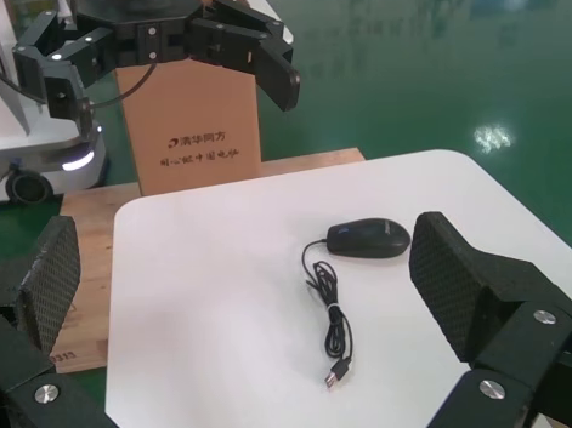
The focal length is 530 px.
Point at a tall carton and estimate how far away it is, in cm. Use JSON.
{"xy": [190, 136], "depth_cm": 156.0}
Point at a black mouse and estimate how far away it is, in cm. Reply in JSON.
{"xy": [368, 238], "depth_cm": 67.5}
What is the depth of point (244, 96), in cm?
150.3
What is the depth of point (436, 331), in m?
0.581
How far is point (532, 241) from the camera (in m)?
0.689
